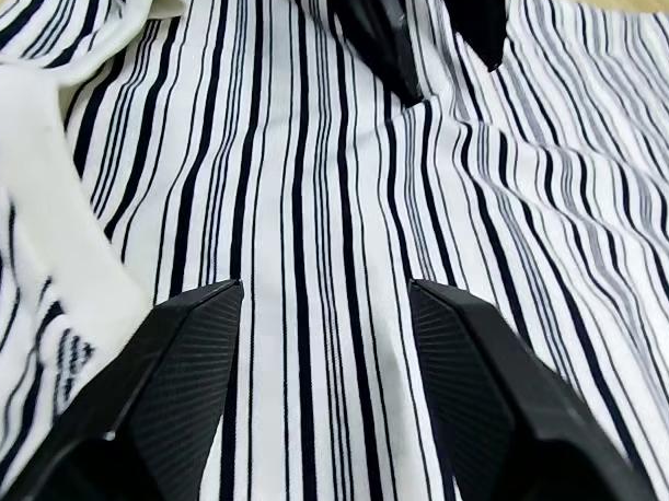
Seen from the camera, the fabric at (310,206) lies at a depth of 0.143 metres.
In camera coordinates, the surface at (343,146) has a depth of 0.161 metres.
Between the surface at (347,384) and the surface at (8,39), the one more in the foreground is the surface at (347,384).
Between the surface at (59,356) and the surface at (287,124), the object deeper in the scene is the surface at (287,124).
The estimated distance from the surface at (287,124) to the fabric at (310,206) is 0.048 metres.
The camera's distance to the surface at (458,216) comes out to 0.150 metres.
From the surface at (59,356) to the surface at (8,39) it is 0.162 metres.
